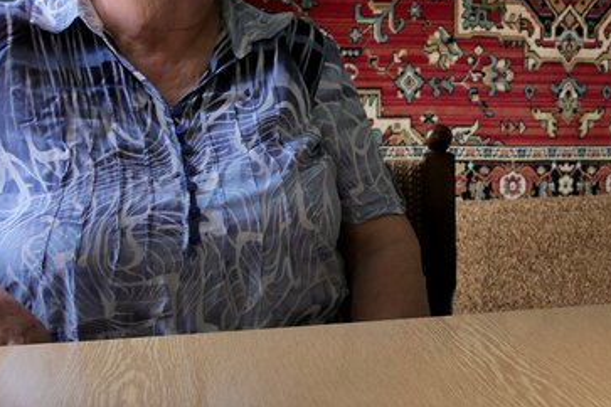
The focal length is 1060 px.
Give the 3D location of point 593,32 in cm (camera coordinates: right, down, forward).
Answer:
(86, -51, 308)

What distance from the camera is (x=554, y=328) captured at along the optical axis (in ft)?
3.43

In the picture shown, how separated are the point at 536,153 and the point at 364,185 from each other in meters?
1.49

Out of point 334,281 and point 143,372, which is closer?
point 143,372

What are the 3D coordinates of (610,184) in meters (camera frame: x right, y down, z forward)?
(0.91, -0.06, 3.11)

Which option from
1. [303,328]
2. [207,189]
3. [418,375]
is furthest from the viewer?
[207,189]

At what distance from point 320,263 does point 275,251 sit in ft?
0.30

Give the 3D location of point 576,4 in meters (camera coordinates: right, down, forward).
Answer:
(0.80, -0.60, 3.07)

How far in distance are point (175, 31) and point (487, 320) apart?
0.82 meters

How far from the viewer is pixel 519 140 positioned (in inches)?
121

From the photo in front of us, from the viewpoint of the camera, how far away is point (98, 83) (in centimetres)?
161

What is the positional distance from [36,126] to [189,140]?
0.69 feet

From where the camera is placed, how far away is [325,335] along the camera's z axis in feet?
3.48

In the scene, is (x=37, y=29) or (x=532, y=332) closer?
(x=532, y=332)

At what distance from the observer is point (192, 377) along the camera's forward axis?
3.10 feet

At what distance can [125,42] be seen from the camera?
1.67 meters

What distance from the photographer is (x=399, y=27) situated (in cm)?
302

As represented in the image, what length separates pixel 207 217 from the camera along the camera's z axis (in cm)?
153

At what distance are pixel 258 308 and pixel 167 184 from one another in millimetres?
219

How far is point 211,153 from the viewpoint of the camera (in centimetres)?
159

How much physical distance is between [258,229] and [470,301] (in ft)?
4.90

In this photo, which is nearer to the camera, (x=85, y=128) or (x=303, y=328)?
(x=303, y=328)

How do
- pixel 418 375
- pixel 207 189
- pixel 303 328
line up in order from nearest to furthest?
pixel 418 375 < pixel 303 328 < pixel 207 189
